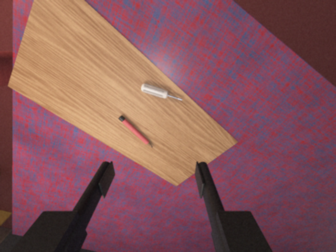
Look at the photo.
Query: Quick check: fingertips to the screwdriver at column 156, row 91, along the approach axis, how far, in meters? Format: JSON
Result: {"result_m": 0.198}
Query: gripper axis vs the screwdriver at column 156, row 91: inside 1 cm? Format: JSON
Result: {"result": false}
